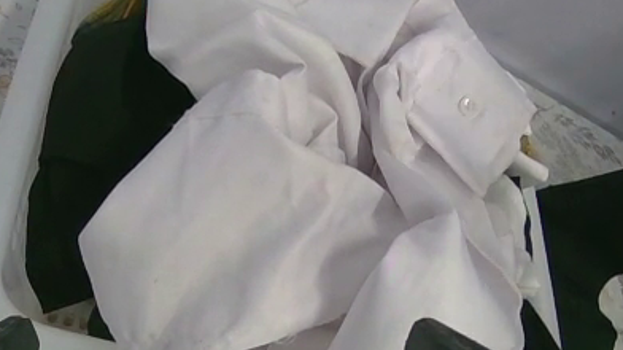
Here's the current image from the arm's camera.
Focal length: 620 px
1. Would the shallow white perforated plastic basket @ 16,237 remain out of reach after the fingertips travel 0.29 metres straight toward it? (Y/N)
N
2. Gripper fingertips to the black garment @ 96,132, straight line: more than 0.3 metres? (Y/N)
N
